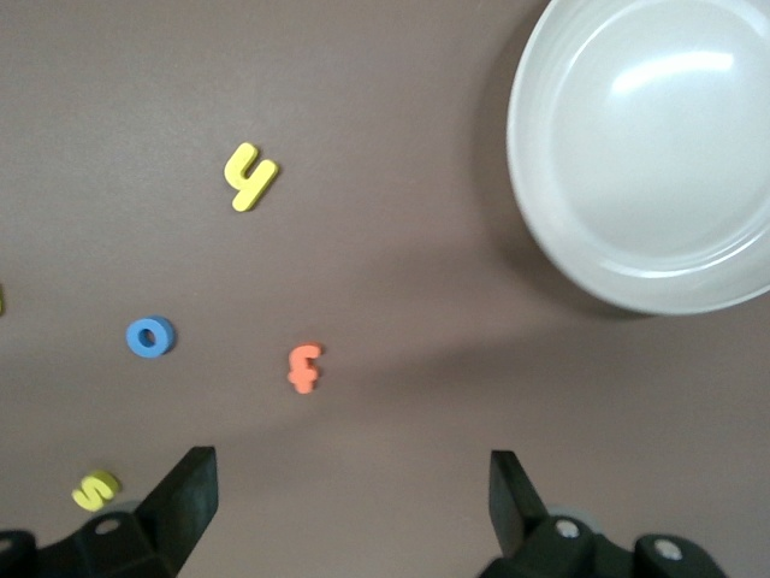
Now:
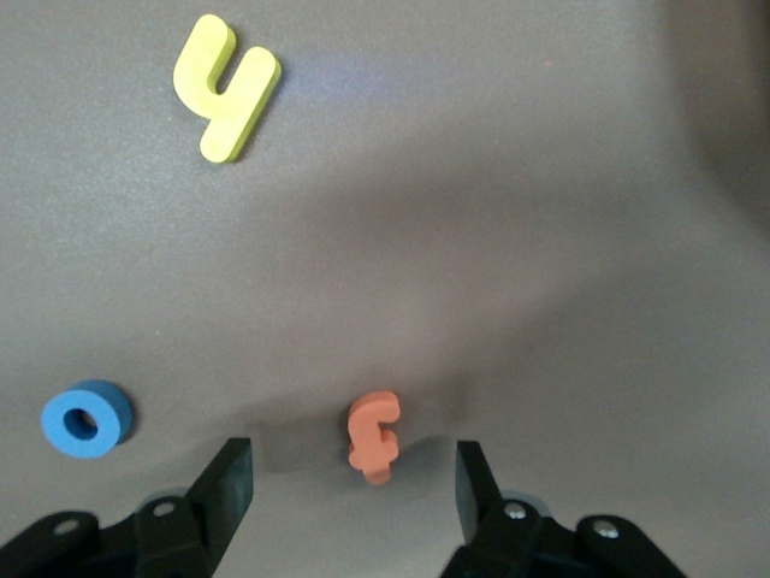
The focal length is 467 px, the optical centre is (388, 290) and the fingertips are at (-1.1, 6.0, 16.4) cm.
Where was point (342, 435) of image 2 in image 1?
[286, 363]
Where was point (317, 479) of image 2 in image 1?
[269, 386]
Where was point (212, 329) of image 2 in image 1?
[224, 295]
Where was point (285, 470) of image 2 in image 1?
[254, 378]
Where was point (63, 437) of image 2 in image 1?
[136, 344]
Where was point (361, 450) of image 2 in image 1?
[295, 372]
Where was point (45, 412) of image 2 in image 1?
[129, 328]
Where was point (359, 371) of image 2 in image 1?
[300, 328]
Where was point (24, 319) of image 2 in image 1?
[126, 278]
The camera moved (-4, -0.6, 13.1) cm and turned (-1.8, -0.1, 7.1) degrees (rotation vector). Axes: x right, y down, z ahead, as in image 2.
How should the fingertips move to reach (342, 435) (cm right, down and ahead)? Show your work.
In image 1: (286, 363)
Lens distortion: small
Without the rotation = (286, 363) rotated by (1.8, 0.1, -7.1) degrees = (296, 360)
Parallax in y = 360 − 435 = -75 px
Pixels from centre = 360 − 290 = 70 px
Depth = (focal length × move down − pixels from centre × move ahead) / parallax = (467 × (-0.6) − 70 × 13.1) / (-75) = (-280.2 − 917) / (-75) = -1197.2 / (-75) = 16.0 cm
Right of the camera = (x − centre x) × depth / focal length = (342 − 388) × 16.0 / 467 = -1.6 cm
Down from the camera = (y − centre y) × depth / focal length = (435 − 290) × 16.0 / 467 = 5.0 cm
Offset = (right, down, depth) − fingertips = (-1.6, 5.0, 16.0) − (-1.1, 6.0, 16.4) = (-0.5, -1.0, -0.4) cm
Between the fingers? maybe
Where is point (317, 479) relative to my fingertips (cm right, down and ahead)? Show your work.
In image 1: (269, 386)
Lens distortion: small
Without the rotation = (269, 386) rotated by (1.8, 0.1, -7.1) degrees = (282, 385)
Parallax in y = 385 − 479 = -94 px
Pixels from centre = 385 − 290 = 95 px
Depth = (focal length × move down − pixels from centre × move ahead) / parallax = (467 × (-0.6) − 95 × 13.1) / (-94) = (-280.2 − 1244.5) / (-94) = -1524.7 / (-94) = 16.2 cm
Right of the camera = (x − centre x) × depth / focal length = (317 − 388) × 16.2 / 467 = -2.5 cm
Down from the camera = (y − centre y) × depth / focal length = (479 − 290) × 16.2 / 467 = 6.6 cm
Offset = (right, down, depth) − fingertips = (-2.5, 6.6, 16.2) − (-1.1, 6.0, 16.4) = (-1.4, 0.6, -0.2) cm
Between the fingers? yes
